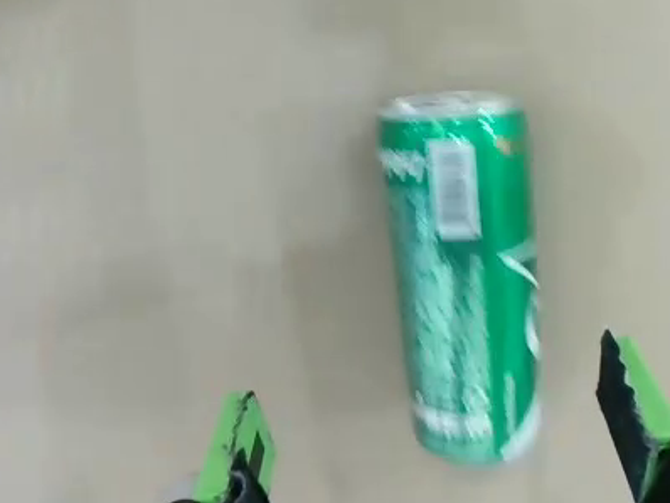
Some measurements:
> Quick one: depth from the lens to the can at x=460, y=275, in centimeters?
I'd say 19.2 cm.
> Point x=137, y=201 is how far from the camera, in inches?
The camera is 9.5 in from point x=137, y=201.
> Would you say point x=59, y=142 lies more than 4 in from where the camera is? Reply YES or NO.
YES.
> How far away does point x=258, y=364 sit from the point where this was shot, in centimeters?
Roughly 26.1 cm.
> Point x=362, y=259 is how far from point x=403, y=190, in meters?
Best guess: 0.058 m.
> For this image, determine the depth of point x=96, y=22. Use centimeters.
It's 22.0 cm away.
